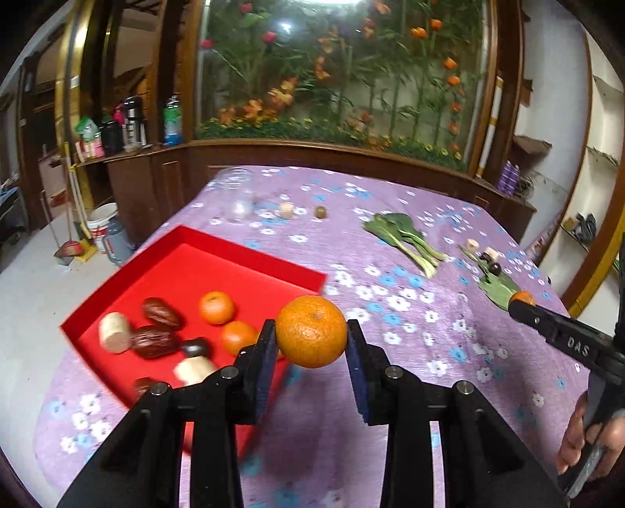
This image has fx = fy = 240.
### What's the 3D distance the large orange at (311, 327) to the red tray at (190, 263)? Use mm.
around 266 mm

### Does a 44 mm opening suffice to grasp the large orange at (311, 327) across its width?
yes

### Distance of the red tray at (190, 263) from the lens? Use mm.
around 305 mm

